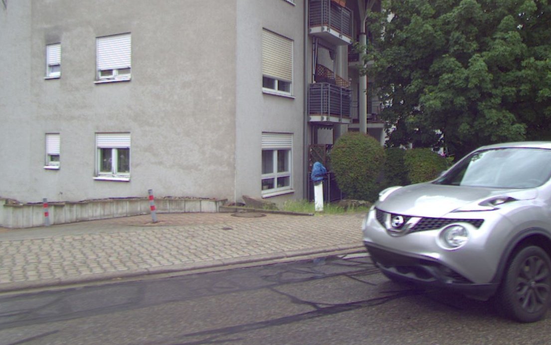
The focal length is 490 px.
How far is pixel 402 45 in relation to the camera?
49.0 ft

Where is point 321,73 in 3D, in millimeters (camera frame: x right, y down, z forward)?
(1687, -3518, 18036)

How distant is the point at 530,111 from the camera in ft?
43.9

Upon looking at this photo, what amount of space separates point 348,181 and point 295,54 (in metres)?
4.31

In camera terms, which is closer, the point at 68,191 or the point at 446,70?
the point at 446,70

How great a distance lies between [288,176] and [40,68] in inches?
344

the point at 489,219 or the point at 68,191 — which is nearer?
the point at 489,219

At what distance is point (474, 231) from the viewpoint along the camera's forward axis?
469cm

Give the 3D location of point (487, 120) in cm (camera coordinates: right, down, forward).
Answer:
(565, -134, 1314)

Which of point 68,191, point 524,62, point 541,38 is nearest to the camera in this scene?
point 524,62

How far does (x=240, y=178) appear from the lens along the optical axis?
41.4ft

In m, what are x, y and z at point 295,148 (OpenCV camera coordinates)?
(0.64, -0.74, 15.49)

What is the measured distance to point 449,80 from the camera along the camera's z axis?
12928 millimetres

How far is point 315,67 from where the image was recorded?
18193 mm

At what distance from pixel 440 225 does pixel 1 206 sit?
598 inches

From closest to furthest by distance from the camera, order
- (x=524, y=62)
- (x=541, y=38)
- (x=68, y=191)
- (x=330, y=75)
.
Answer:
(x=524, y=62) → (x=541, y=38) → (x=68, y=191) → (x=330, y=75)

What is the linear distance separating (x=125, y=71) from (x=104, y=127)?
171 cm

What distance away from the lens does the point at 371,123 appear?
2224 cm

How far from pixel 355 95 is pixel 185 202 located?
1140 cm

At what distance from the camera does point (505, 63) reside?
44.6 ft

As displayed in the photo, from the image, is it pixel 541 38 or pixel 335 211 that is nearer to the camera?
pixel 335 211

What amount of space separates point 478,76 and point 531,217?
863 cm

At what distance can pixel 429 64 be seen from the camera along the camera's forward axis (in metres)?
13.5
